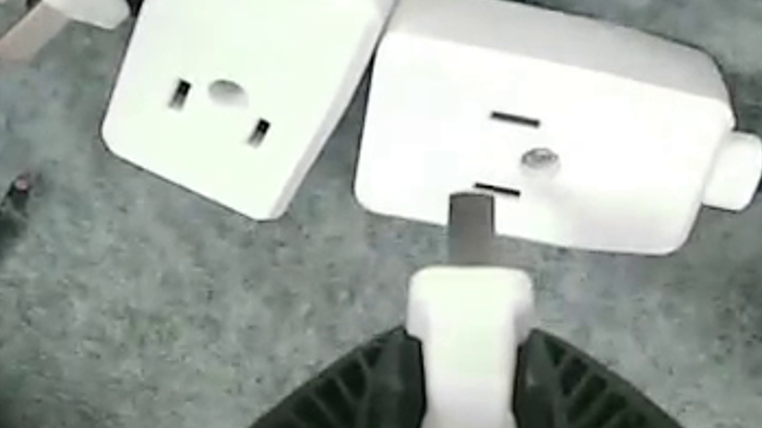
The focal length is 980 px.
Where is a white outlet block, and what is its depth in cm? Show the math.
Location: (549, 119)
Edges: (369, 91), (761, 170)
Size in pixels = √((761 - 369)² + (170 - 91)²) = 400 px
Real size ≈ 5.9 cm
Distance = focal length · real size / size in pixels = 980 · 5.9 / 400 = 14.5 cm
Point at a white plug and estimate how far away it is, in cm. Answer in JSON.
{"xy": [466, 322], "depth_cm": 12.2}
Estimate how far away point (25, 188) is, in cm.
19.4
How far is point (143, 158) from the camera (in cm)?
15.3
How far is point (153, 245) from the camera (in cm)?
19.5
